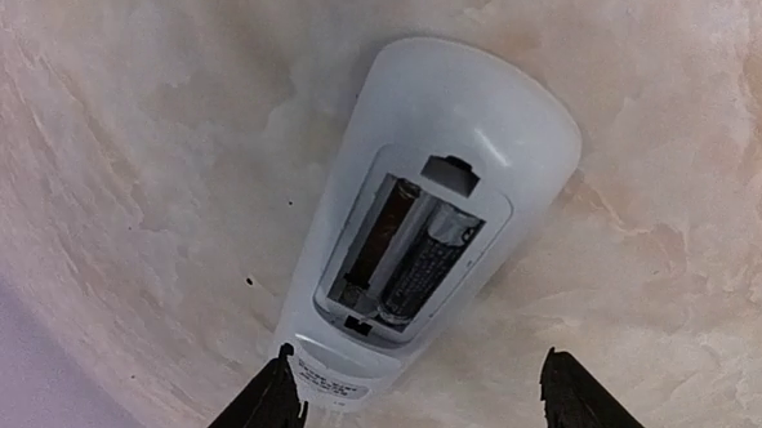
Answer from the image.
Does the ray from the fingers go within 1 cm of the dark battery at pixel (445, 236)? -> nope
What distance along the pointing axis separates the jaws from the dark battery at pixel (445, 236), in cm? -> around 1.2 cm
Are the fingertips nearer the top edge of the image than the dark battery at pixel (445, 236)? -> nope
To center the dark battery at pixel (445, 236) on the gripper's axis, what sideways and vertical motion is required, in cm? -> 0.5 cm to the right, then 3.1 cm up
